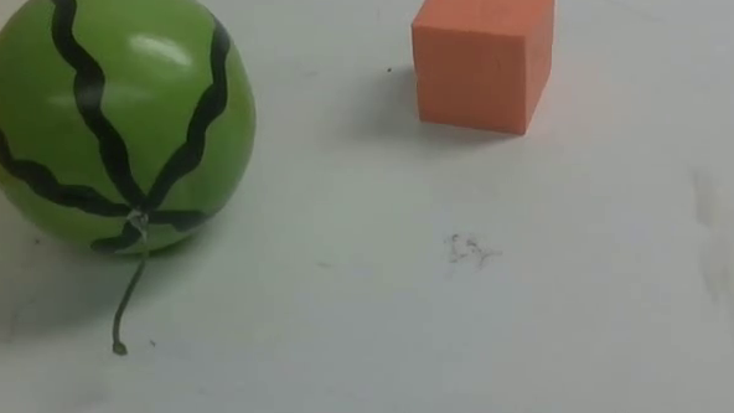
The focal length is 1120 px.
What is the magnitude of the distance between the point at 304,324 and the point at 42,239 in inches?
3.67

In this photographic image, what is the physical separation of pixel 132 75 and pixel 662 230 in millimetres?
149

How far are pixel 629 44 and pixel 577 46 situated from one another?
1.6cm

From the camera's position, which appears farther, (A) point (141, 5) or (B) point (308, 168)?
(B) point (308, 168)

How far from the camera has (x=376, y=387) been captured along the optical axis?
285mm

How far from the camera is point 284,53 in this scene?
39.8 centimetres

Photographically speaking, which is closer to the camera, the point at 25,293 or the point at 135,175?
the point at 135,175

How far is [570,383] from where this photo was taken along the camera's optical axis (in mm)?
279

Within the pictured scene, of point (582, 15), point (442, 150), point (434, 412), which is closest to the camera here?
point (434, 412)

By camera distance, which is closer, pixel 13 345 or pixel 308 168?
pixel 13 345

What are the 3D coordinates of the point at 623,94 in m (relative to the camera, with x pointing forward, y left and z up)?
(0.358, -0.079, 0.035)

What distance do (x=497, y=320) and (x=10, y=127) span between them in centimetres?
13.6

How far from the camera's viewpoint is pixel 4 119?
28.5 centimetres

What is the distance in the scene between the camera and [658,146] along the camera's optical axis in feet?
1.110

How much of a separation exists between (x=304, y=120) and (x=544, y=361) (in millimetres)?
126

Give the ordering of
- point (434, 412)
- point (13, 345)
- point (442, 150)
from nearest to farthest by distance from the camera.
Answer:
point (434, 412)
point (13, 345)
point (442, 150)

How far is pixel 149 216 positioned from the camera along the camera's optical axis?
300mm

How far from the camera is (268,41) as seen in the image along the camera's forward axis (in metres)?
0.405

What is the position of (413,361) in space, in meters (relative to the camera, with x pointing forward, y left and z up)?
(0.290, -0.012, -0.040)

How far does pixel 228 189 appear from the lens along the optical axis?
1.034 feet

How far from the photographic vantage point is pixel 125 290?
321 millimetres

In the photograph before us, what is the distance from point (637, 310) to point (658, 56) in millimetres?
109

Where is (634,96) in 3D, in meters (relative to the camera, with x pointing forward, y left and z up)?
(0.357, -0.083, 0.034)
